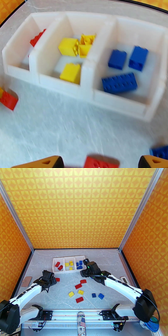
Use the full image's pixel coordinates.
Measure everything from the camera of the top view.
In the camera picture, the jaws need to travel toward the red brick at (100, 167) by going down.
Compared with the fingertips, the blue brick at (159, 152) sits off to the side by 0.104 m right.
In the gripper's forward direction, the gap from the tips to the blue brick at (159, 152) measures 0.074 m.
